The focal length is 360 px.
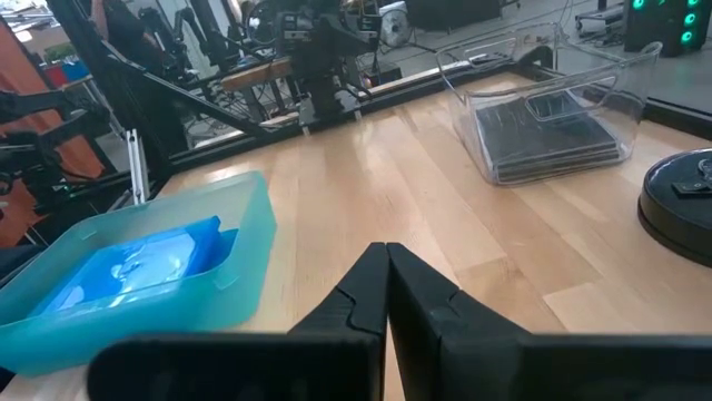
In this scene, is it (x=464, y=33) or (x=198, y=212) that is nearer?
(x=198, y=212)

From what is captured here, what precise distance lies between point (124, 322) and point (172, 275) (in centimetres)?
5.4

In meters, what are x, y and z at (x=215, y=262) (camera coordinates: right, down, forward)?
(-0.149, 0.068, 0.384)

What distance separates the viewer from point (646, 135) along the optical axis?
15.25 inches

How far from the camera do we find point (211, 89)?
1.958 meters

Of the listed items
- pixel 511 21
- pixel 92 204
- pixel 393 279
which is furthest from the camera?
pixel 511 21

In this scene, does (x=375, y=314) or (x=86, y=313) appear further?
(x=86, y=313)

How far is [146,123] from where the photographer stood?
0.686 m

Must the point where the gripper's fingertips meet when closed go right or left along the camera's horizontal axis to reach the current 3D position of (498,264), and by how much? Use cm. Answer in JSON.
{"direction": "right", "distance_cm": 10.5}

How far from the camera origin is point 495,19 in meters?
4.433

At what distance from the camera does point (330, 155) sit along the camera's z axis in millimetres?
582

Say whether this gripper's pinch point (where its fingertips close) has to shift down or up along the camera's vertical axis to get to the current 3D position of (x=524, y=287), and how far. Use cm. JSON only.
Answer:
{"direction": "down", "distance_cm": 4.7}

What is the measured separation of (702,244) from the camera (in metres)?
0.241

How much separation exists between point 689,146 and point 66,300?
0.597m

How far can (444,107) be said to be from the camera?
2.048ft

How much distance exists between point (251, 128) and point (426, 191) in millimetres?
430

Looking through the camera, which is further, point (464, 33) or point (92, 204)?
point (464, 33)

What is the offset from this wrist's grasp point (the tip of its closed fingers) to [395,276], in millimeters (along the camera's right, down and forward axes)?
(-1, 0, -25)

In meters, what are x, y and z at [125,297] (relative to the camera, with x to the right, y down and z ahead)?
(-0.183, 0.079, 0.286)

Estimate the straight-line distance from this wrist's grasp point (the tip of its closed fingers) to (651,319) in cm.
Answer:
21.0

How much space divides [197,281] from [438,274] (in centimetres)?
25.0

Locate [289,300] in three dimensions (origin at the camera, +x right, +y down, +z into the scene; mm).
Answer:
(-58, 90, 321)

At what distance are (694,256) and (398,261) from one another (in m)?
0.273

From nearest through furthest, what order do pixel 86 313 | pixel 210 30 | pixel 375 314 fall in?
pixel 375 314 < pixel 86 313 < pixel 210 30

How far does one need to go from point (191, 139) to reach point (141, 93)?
0.152 m

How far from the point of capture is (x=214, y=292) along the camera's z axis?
289 millimetres

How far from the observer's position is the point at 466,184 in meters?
0.405
